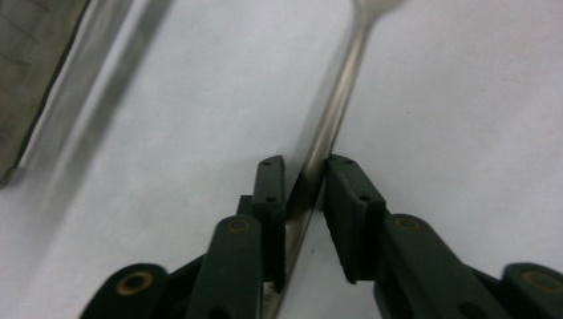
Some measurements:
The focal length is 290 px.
Please report the distance between the lens and the fork @ (332, 125). Measure in inches. Roughly is fine.
Answer: 4 in
From this vantage point, how far off is the surface at (275, 242)? Measure in inches. Roughly is fine.
Answer: 3 in
What's the camera's distance to the surface at (464, 122)? Measure in inches. Roughly is fine.
Answer: 4 in
Distance of the surface at (509, 48) from camera < 2 in?
Answer: no
Along the viewing direction, how far away is the surface at (468, 200)? Measure in inches. Roughly is fine.
Answer: 4 in
